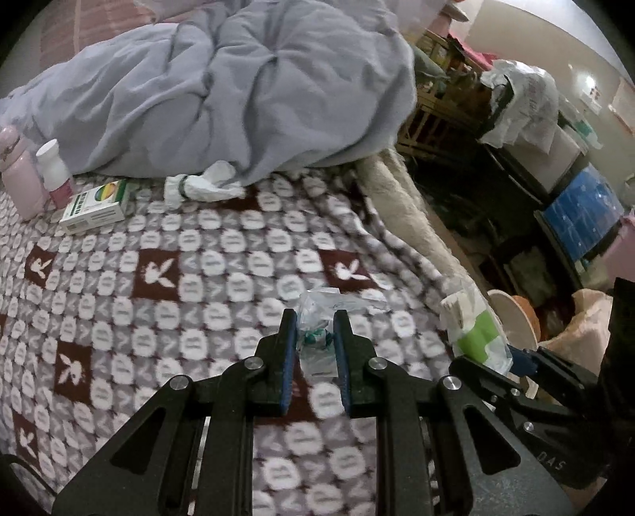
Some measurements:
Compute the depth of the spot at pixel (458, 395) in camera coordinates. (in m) About 0.056 m from the camera.
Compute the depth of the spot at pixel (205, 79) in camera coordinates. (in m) About 0.200 m from the camera.
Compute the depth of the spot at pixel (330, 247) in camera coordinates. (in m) About 0.266 m from the camera.
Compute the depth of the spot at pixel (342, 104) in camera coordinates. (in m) About 0.232 m from the camera.
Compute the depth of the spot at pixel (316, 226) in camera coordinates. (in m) About 0.276 m from the camera.
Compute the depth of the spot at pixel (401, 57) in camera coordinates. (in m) About 0.209 m from the camera.
